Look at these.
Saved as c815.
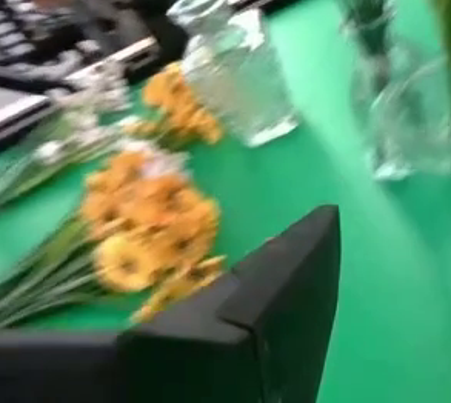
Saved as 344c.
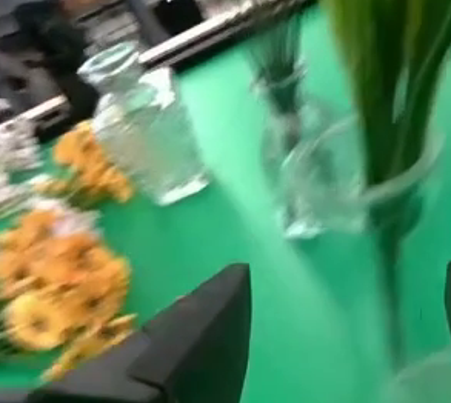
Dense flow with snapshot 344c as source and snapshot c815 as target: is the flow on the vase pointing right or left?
Right.
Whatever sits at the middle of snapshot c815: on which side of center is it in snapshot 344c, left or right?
Left.
